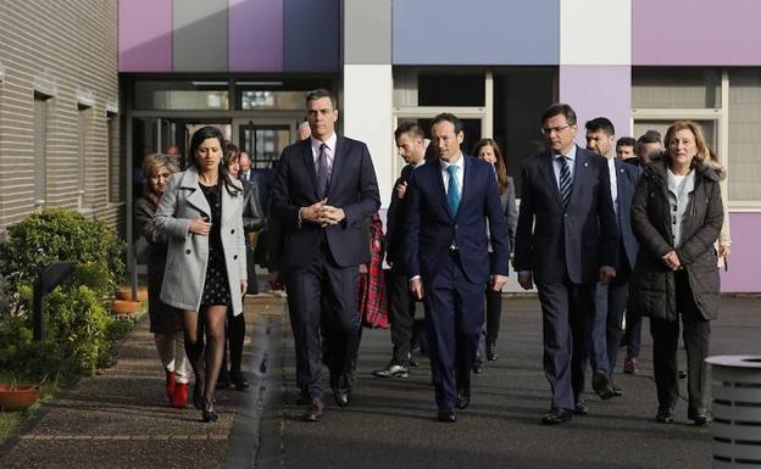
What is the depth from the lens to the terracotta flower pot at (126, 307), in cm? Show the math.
Opposite edges: (112, 306), (140, 308)
Real size across the view ≈ 28.2 cm
Size in the image = √((140 − 112)² + (308 − 306)²) = 28 px
Focal length ≈ 1630 px
Distance from the camera = focal length × real size ÷ size in the image = 1630 × 28.2 ÷ 28 = 1641.6 cm
